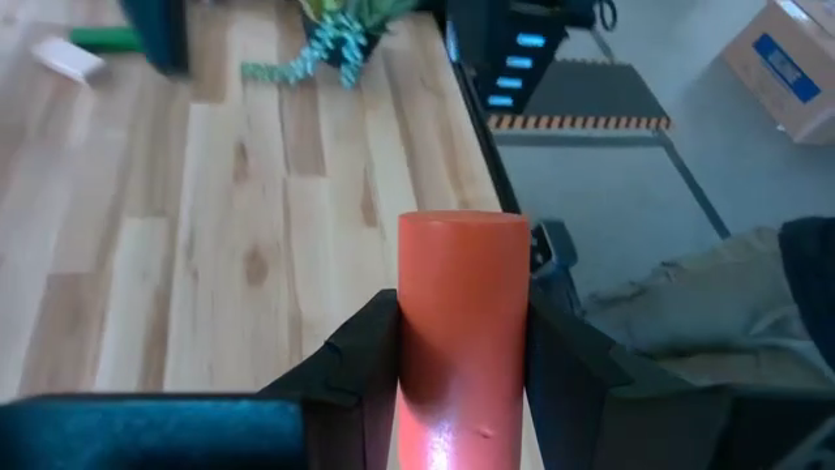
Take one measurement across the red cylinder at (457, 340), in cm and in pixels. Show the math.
Real size ≈ 2.6 cm
Endpoints: (403, 340), (523, 340)
Size in the image = 523 - 403 = 120 px
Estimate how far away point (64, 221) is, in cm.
34.8
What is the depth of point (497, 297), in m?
0.085
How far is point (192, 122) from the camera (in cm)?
43.0
